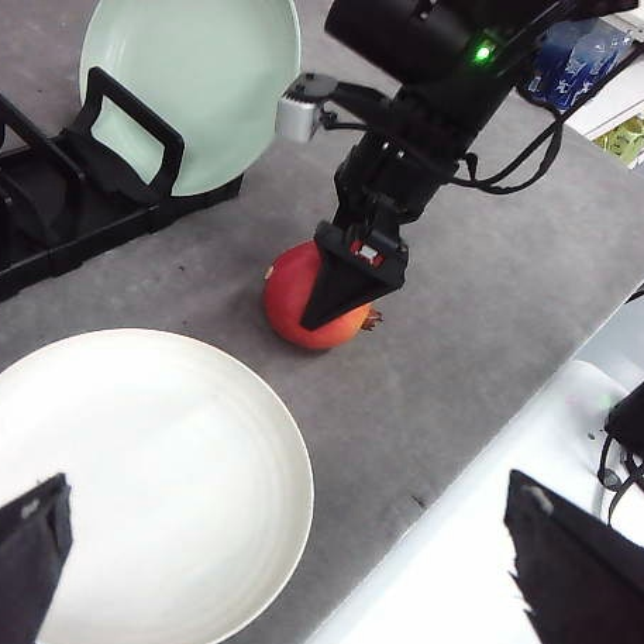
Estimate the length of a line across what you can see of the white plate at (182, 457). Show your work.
Real size ≈ 20.1 cm
Edges: (22, 360), (245, 623)
Size in pixels = √((245 − 22)² + (623 − 360)²) = 345 px
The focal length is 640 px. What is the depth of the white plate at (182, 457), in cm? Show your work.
Depth = focal length × real size / size in pixels = 640 × 20.1 / 345 = 37.3 cm
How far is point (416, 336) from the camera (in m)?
0.535
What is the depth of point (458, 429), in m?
0.484
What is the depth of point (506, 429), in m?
0.500
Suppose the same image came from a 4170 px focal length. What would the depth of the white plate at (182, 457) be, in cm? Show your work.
Depth = focal length × real size / size in pixels = 4170 × 20.1 / 345 = 242.9 cm
